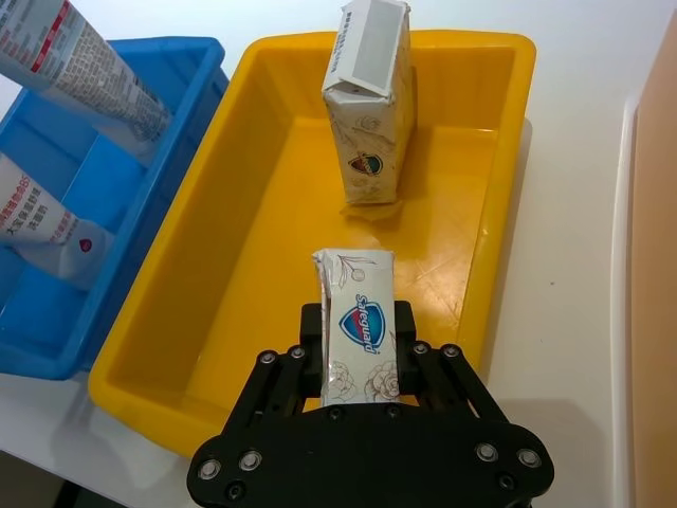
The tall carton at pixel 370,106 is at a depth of 7.5 inches.
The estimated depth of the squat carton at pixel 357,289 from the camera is 6.4 inches.
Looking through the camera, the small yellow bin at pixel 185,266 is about 9.5 inches away.
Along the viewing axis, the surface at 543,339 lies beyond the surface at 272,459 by 4.6 inches.
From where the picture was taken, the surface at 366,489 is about 4.0 inches away.
